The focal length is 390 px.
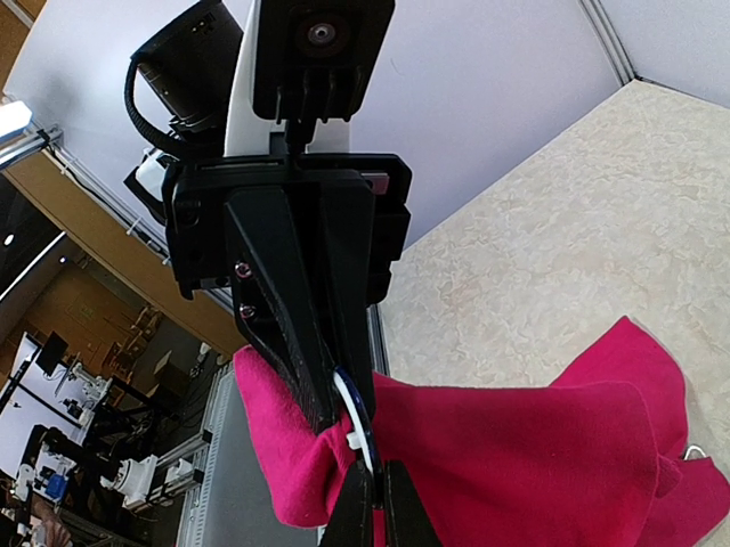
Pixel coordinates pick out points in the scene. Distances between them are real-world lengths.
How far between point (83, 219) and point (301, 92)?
1777 millimetres

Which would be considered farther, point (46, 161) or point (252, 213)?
point (46, 161)

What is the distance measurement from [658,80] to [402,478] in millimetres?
855

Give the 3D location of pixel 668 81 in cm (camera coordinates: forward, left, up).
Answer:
(52.2, -57.4, 36.9)

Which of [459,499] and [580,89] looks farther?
[580,89]

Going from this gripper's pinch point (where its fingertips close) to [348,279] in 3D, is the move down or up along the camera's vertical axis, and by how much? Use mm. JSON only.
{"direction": "up", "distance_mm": 51}

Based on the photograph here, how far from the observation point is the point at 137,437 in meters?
2.992

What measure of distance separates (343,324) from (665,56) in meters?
0.780

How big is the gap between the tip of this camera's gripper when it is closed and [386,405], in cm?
2.7

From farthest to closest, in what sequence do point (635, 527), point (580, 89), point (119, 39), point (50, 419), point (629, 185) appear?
point (50, 419)
point (580, 89)
point (119, 39)
point (629, 185)
point (635, 527)

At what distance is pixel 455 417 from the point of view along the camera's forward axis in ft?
0.384

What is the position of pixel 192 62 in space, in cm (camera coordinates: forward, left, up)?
(15.4, 8.4, 10.2)

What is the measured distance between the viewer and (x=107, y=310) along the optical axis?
4412mm

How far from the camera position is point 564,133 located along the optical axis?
663 mm

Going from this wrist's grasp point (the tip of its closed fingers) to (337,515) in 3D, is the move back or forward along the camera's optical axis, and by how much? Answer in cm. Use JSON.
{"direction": "back", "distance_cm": 2.7}

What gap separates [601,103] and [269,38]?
2.800 ft

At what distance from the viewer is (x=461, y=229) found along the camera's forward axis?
2.299 feet

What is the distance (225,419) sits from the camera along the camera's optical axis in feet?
2.753

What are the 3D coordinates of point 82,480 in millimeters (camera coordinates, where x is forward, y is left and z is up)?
(2284, 2347, -1694)

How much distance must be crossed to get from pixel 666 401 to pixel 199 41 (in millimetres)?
437

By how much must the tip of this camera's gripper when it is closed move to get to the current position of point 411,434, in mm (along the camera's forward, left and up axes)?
(19, -12, 3)

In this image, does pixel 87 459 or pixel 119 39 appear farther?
pixel 87 459

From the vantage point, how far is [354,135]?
2.276 feet

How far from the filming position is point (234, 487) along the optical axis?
641 millimetres

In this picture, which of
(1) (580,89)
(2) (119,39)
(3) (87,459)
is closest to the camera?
(2) (119,39)

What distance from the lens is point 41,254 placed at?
384.3 cm

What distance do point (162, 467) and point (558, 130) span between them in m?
1.282
